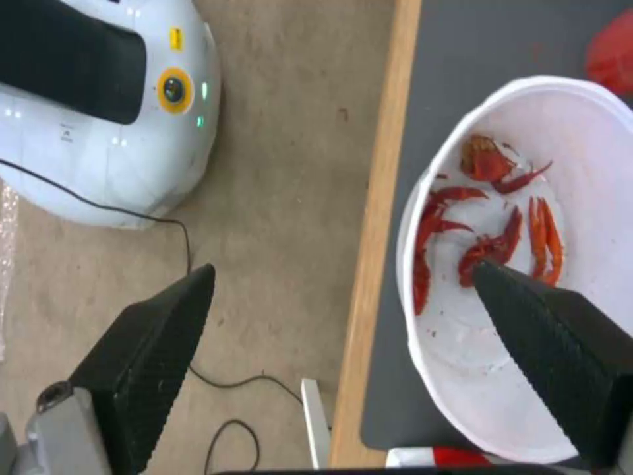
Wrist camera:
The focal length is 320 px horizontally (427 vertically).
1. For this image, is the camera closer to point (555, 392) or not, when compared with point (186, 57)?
Yes
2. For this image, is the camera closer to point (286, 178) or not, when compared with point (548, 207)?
No
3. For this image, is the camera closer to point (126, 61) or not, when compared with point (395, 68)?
No
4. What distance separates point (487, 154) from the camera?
0.320 meters
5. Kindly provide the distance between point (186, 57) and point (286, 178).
0.429 meters
